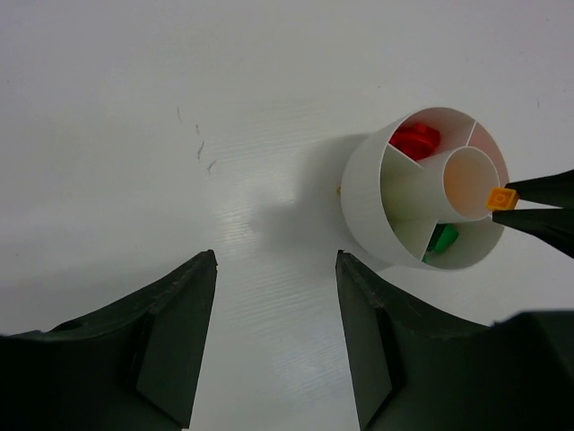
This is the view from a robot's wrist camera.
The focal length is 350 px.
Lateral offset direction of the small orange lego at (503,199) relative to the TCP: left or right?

Should be right.

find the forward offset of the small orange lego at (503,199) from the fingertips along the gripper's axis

3.2 in ahead.

